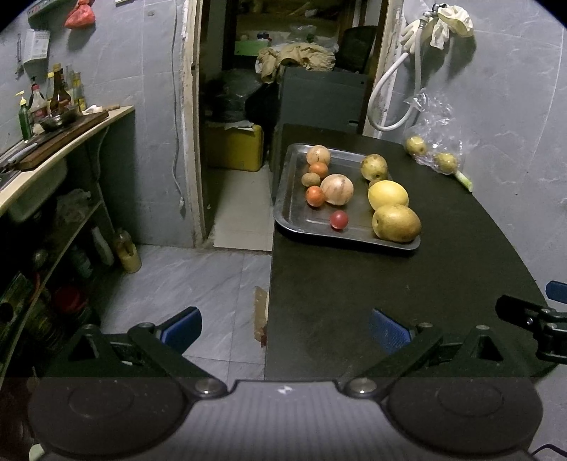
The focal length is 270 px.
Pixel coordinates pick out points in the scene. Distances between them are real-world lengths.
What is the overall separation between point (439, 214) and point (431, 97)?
43.0 cm

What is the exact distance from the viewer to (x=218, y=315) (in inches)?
42.89

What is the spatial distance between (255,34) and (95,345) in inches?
91.28

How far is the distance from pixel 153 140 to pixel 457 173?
110.5cm

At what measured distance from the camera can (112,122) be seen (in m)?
0.705

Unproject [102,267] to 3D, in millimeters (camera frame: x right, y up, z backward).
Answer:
(-993, -113, -1167)

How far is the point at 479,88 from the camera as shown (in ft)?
1.479

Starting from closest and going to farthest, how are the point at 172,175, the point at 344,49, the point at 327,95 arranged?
the point at 172,175, the point at 327,95, the point at 344,49

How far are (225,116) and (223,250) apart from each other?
1.026 metres

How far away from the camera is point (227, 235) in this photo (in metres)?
1.447

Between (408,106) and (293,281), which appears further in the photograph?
(408,106)

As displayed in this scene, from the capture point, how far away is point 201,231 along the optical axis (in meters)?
1.300

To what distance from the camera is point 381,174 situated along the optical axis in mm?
443

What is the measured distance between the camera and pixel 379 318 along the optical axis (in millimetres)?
127

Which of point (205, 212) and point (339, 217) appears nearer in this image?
point (339, 217)

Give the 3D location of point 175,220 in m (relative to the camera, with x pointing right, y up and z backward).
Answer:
(-0.548, 0.131, -1.227)

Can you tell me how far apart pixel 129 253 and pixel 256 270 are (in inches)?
25.51

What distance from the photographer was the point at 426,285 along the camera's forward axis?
29.4cm

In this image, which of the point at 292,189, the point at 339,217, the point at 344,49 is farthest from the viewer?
the point at 344,49

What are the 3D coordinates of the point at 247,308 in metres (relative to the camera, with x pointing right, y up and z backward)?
(-0.170, -0.274, -1.133)

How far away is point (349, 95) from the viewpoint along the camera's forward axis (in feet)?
3.880

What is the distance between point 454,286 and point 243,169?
1.876 meters

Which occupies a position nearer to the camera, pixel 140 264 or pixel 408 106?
pixel 408 106
